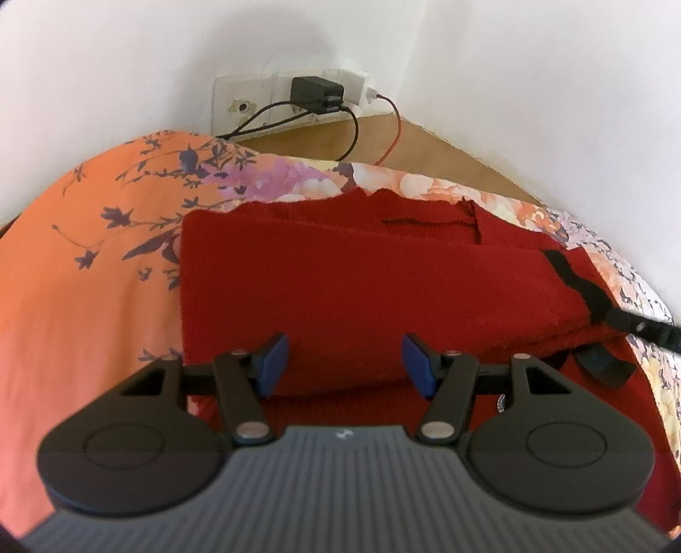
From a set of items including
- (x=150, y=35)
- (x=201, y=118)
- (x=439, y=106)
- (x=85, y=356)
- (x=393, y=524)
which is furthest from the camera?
(x=439, y=106)

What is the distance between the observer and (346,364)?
0.168 meters

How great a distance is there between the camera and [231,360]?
9.4 cm

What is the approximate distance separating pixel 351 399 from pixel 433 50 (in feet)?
2.027

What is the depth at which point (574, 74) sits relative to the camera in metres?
0.352

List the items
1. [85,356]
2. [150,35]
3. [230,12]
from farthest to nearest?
[230,12]
[150,35]
[85,356]

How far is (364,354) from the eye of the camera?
174 millimetres

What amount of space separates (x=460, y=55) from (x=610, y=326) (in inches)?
20.37

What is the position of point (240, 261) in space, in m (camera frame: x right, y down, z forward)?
(-0.069, -0.002, 0.200)

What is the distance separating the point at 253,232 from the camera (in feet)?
0.721

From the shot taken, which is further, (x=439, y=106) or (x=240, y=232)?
(x=439, y=106)

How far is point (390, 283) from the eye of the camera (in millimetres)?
216

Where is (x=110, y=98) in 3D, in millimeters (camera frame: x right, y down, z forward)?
(-237, -167, 217)

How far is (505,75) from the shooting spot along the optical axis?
1.441ft

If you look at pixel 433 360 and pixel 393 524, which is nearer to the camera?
pixel 393 524

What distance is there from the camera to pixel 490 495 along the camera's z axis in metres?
0.040

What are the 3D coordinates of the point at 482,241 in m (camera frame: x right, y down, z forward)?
(0.144, -0.024, 0.315)

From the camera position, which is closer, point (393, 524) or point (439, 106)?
point (393, 524)

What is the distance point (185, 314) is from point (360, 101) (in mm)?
406

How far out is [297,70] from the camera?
0.385 metres

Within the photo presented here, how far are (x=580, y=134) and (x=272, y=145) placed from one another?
508mm

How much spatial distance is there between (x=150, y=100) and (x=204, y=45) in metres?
0.085

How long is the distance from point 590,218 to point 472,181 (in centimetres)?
24.5
